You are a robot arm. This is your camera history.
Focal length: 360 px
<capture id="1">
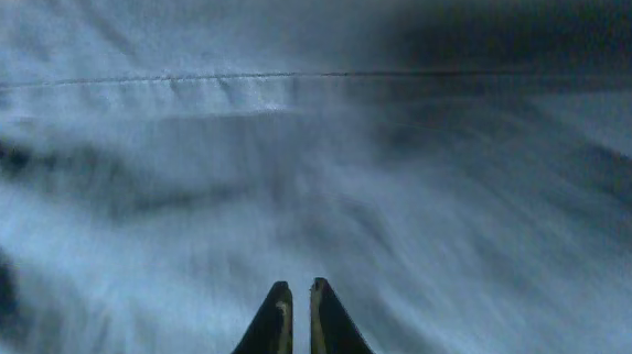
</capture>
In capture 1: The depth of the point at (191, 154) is 0.170 m.
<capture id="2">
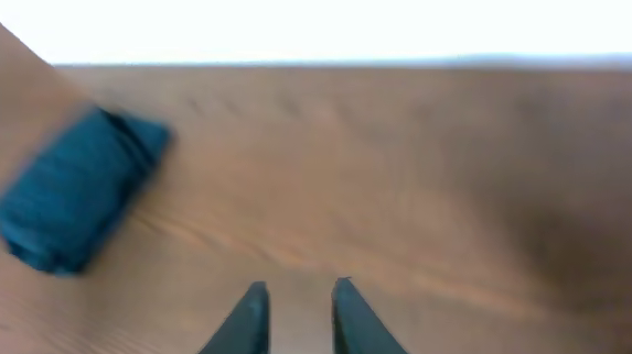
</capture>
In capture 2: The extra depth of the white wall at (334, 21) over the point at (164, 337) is 0.093 m.
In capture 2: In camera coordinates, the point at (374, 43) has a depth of 0.529 m.
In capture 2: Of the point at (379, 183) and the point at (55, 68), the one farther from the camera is the point at (55, 68).
